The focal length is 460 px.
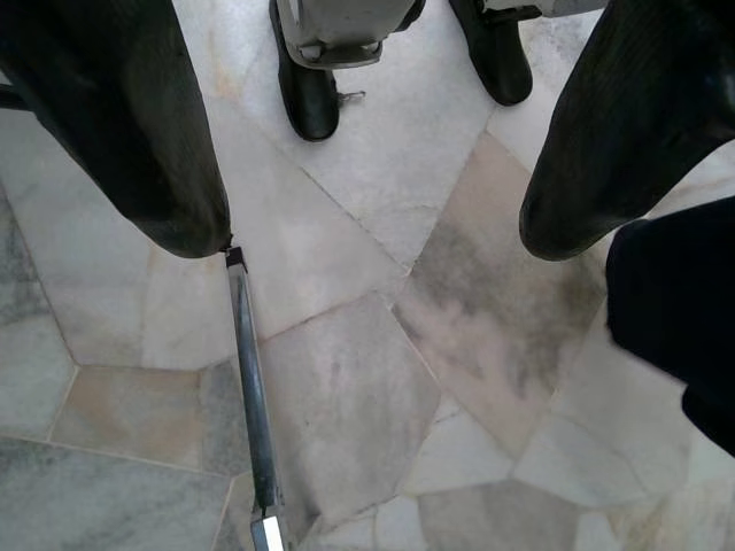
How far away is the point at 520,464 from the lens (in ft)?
2.322

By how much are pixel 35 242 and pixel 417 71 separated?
21.22 inches

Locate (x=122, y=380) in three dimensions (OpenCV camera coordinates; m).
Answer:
(-0.322, 0.126, 0.599)

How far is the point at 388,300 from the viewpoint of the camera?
0.638 metres

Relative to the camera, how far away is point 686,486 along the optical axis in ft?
2.676

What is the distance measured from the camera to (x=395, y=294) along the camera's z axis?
0.639 meters

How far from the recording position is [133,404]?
1.981 ft

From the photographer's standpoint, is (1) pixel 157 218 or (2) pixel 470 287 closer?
(1) pixel 157 218

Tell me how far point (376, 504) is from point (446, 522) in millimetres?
118

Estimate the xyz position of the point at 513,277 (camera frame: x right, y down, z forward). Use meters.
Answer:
(0.215, -0.011, 0.663)

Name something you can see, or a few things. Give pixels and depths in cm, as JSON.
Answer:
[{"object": "marble floor", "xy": [343, 390], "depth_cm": 64.2}]

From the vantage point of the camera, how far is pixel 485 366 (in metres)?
0.673

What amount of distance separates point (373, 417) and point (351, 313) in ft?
0.506

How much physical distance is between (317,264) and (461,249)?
20.3cm

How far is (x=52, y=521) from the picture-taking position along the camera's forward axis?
602 millimetres

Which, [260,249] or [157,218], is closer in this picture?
[157,218]

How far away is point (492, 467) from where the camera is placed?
2.288 feet

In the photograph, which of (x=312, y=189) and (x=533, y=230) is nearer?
(x=533, y=230)
